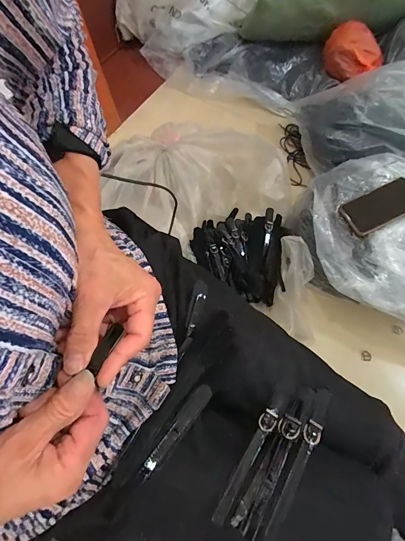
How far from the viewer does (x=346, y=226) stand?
0.664 meters

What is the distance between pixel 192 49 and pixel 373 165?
0.777 meters

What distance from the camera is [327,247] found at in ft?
2.189

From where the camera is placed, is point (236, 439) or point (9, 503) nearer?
point (9, 503)

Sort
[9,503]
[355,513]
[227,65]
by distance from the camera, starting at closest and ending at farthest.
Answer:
[9,503] → [355,513] → [227,65]

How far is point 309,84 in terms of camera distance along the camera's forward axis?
37.78 inches

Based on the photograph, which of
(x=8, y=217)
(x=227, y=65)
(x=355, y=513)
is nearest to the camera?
(x=8, y=217)

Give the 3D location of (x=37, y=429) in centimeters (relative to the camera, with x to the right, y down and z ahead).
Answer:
(-10.1, 9.7, 21.2)

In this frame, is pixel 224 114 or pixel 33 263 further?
pixel 224 114

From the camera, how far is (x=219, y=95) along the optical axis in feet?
3.625

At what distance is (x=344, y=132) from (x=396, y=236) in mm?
314

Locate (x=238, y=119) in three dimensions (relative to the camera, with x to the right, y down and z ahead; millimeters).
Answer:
(127, -517, 1086)

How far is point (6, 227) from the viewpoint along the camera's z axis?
15.4 cm

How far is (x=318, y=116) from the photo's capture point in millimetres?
821

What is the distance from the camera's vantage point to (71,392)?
0.224m

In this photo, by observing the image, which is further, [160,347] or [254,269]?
[254,269]

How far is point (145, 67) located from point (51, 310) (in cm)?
124.4

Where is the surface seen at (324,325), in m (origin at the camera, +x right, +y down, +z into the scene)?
(0.283, 0.123, 0.748)

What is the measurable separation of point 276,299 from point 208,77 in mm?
846

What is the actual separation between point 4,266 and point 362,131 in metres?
0.843

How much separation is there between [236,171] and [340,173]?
0.257 m

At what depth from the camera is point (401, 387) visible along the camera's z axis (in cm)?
70.6

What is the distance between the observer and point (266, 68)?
3.248 feet
